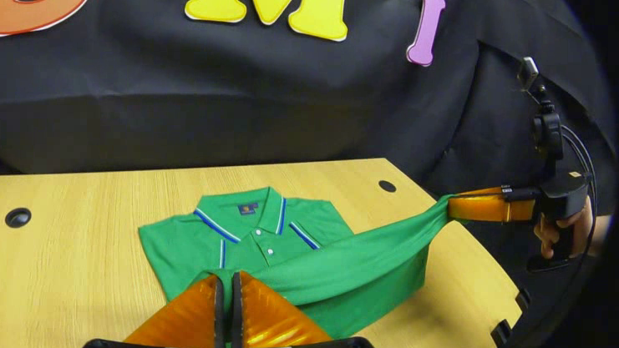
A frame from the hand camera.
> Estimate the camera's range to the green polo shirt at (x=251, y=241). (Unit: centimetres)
39.5
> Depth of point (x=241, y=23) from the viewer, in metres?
0.394
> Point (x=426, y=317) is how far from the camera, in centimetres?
34.2
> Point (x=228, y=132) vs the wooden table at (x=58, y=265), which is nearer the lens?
wooden table at (x=58, y=265)
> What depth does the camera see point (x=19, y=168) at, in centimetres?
29.0
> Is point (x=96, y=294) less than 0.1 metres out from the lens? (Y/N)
N
